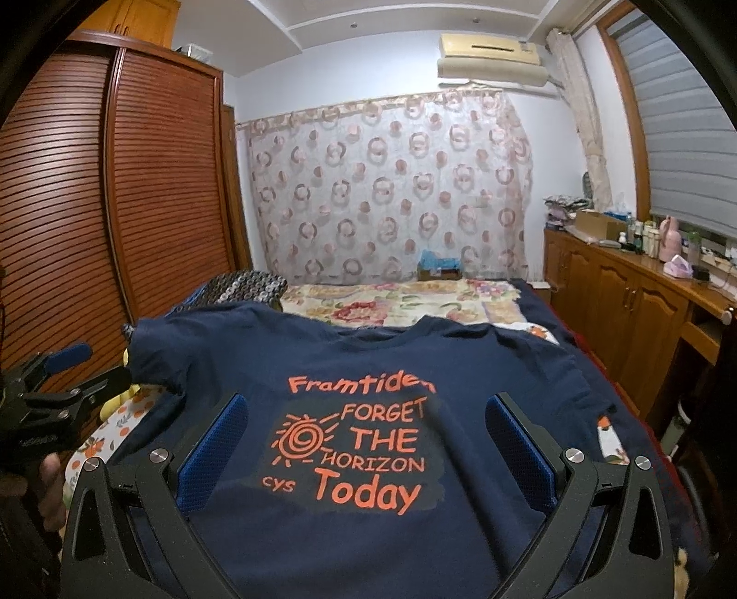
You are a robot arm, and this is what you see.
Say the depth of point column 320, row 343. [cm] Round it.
43
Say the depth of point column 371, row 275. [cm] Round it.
220
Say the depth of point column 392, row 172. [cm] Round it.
189
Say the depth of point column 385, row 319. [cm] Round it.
111
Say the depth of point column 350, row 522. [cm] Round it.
17
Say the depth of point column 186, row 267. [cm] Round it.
103
